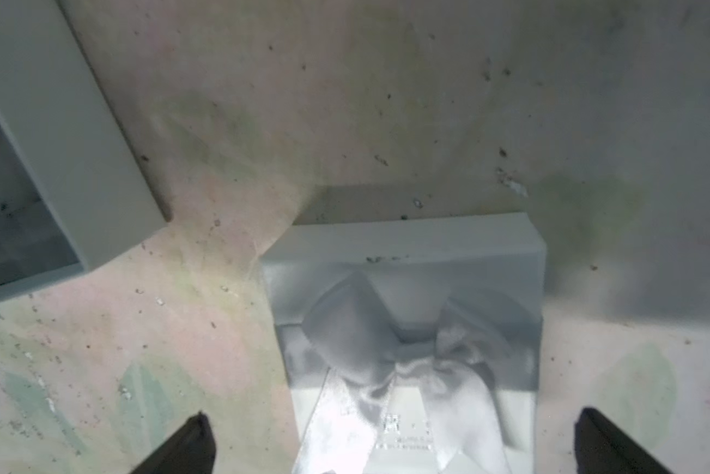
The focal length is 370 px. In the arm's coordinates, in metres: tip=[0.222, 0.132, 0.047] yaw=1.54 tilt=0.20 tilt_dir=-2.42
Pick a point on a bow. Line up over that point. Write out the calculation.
Bow: at (349, 326)
Going straight down, the gripper lands at: (390, 407)
Error right in the picture ≈ -0.012 m
Error up in the picture ≈ 0.021 m
Picture right, in the arm's axes = (cos(yaw), sin(yaw)) = (cos(1.54), sin(1.54)) = (0.031, 1.000)
Picture up, in the arm's axes = (-sin(yaw), cos(yaw)) = (-1.000, 0.031)
Move = error right * picture right + error up * picture up = -0.012 * (0.031, 1.000) + 0.021 * (-1.000, 0.031) = (-0.021, -0.011) m
New position = tip + move = (0.222, 0.132) + (-0.021, -0.011) = (0.201, 0.121) m
Length of the move = sqrt((-0.021)^2 + (-0.011)^2) = 0.024 m
Lined up before the move (within 0.02 m)? 0.024 >= 0.02, so no
